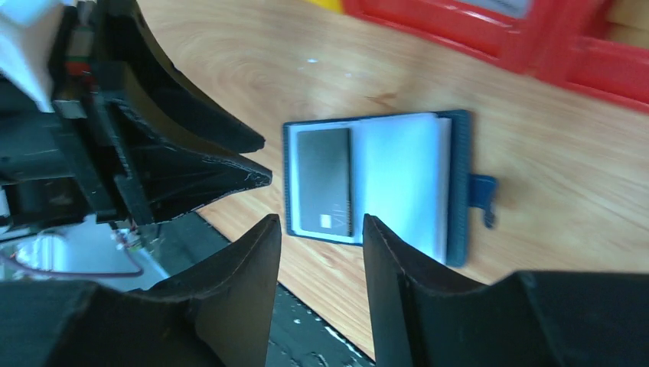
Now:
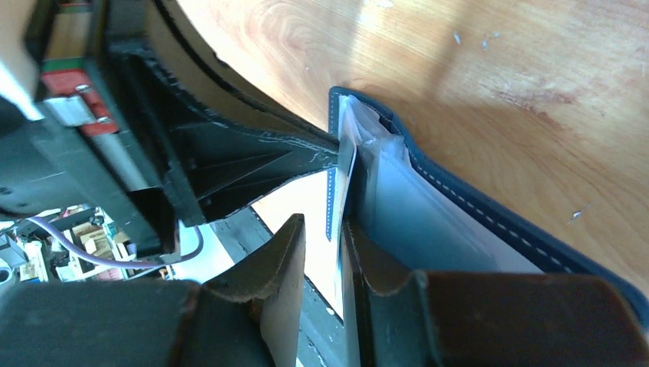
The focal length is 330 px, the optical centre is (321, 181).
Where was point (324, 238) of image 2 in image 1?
hidden
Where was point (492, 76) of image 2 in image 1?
[365, 91]
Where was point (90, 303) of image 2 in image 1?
on the gripper
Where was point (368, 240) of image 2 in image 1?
on the gripper
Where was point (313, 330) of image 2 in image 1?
hidden
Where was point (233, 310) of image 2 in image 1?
on the gripper
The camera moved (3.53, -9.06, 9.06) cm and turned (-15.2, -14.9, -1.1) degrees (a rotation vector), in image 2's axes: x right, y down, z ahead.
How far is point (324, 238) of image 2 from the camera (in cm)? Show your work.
In image 1: hidden, so can't triangulate
Depth ≈ 23.5 cm
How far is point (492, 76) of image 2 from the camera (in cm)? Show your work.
In image 1: (365, 91)
Lens distortion: small
Without the rotation = (365, 91) rotated by (15.2, 14.9, 1.1) degrees = (473, -24)
Shift in y = -24 − 76 = -100 px
Pixels from centre = -24 − 181 = -205 px
Depth = (focal length × move down − pixels from centre × move ahead) ÷ shift = (330 × (-9.06) − (-205) × 9.06) ÷ (-100) = (-2989.8 − (-1857.3)) ÷ (-100) = -1132.5 ÷ (-100) = 11.3 cm
